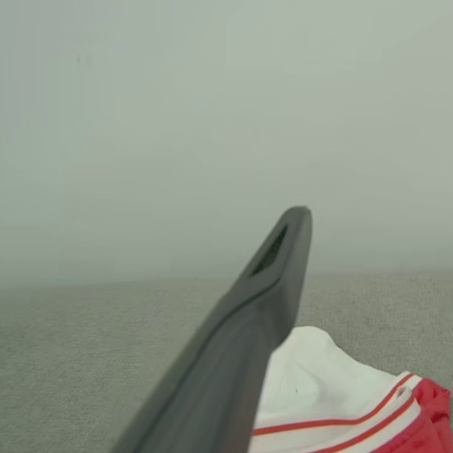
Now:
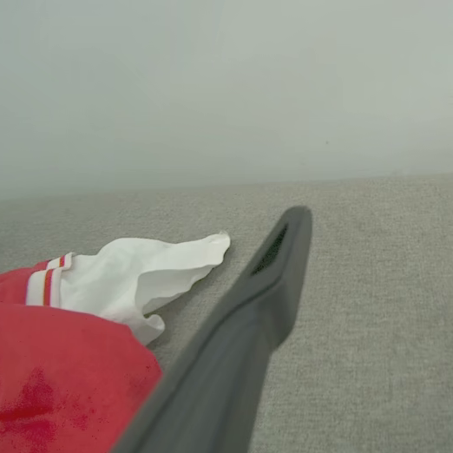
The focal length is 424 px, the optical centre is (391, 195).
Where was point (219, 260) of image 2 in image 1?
hidden
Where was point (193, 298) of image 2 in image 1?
hidden
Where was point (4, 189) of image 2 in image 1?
[40, 271]
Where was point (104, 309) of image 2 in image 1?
hidden
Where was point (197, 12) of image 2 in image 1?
[230, 124]
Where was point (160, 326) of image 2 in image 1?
hidden
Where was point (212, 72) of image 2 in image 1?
[239, 173]
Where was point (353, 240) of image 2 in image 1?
[362, 335]
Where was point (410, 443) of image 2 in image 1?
out of view
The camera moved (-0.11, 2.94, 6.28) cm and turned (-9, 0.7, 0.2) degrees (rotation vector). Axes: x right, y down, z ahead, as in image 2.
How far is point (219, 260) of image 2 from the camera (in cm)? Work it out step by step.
Match in image 1: hidden, so can't triangulate
Depth ≈ 30.1 cm
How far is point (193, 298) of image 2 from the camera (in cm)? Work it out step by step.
Match in image 1: hidden, so can't triangulate
Depth ≈ 27.4 cm
